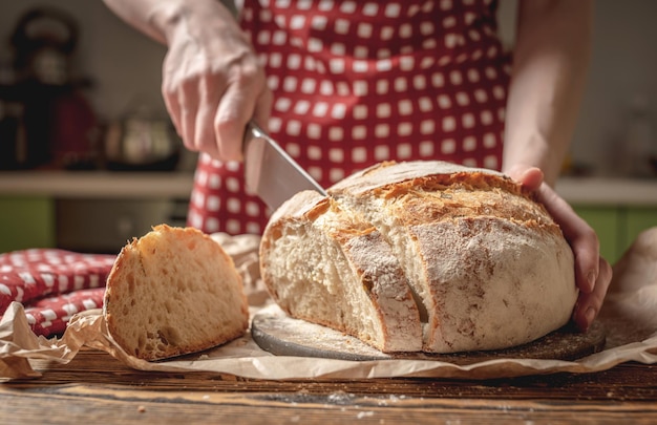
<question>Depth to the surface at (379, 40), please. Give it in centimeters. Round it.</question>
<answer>about 118 centimetres</answer>
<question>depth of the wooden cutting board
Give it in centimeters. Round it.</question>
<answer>about 84 centimetres</answer>
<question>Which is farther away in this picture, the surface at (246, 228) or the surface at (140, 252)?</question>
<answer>the surface at (246, 228)</answer>
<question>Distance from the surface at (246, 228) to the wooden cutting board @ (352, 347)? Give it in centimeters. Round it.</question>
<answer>about 38 centimetres</answer>
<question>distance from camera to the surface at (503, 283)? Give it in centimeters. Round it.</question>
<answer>about 82 centimetres</answer>
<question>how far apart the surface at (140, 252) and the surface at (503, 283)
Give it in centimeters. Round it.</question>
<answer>about 28 centimetres</answer>
